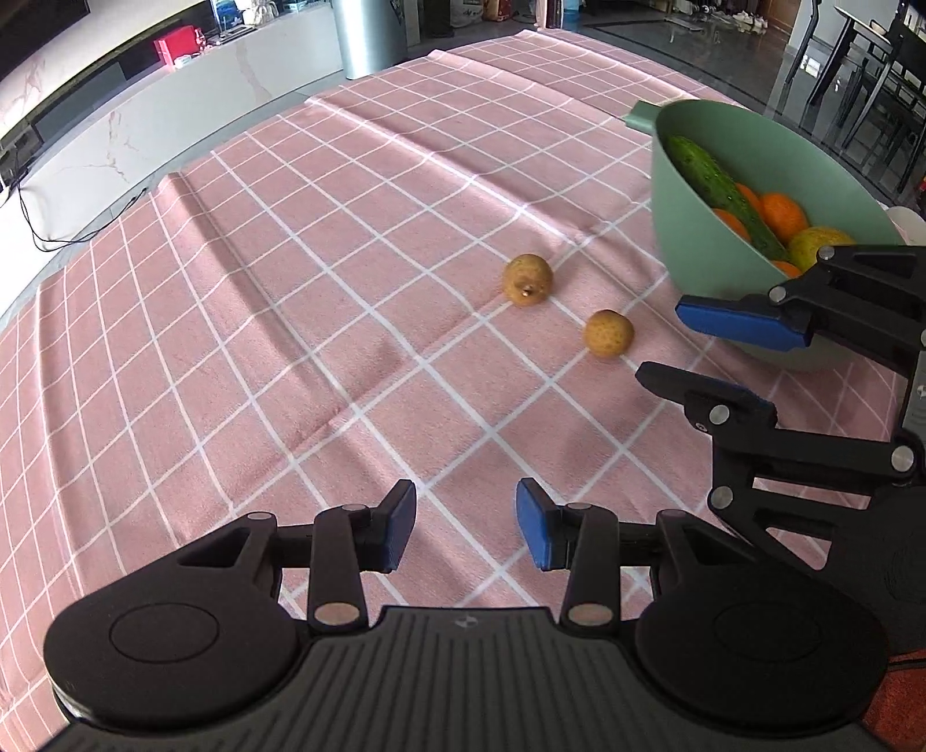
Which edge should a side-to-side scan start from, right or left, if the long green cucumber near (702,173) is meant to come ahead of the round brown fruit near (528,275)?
Right

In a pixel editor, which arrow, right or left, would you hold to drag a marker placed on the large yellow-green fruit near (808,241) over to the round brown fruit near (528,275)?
Left

